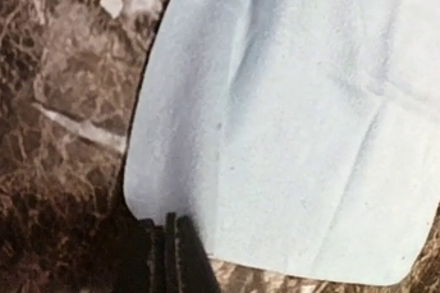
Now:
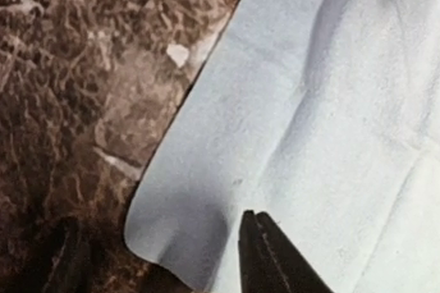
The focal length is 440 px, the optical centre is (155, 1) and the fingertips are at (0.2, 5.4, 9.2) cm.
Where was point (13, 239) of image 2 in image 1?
out of view
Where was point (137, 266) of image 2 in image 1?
[89, 225]
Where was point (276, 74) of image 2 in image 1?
[229, 20]
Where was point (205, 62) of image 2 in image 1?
[155, 12]
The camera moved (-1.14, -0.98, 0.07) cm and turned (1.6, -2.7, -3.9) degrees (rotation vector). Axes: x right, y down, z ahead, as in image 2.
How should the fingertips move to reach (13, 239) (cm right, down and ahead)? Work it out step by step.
Same point in image 1: out of view, so can't triangulate
Depth ≈ 9.4 cm
Right of the camera ≈ -3.5 cm
Down from the camera ≈ 5.9 cm
From the fingertips = (right, down, depth) - fingertips = (-3.5, 5.9, 9.4) - (0.2, 5.4, 9.2) = (-3.7, 0.5, 0.2) cm
Is that point where the fingertips would close? maybe
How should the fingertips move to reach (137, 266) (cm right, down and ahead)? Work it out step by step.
Same point in image 1: (89, 225)
Lens distortion: too large to triangulate
Depth ≈ 9.9 cm
Right of the camera ≈ -0.5 cm
Down from the camera ≈ 6.8 cm
From the fingertips = (right, down, depth) - fingertips = (-0.5, 6.8, 9.9) - (0.2, 5.4, 9.2) = (-0.7, 1.4, 0.7) cm
Is that point where the fingertips would close? maybe
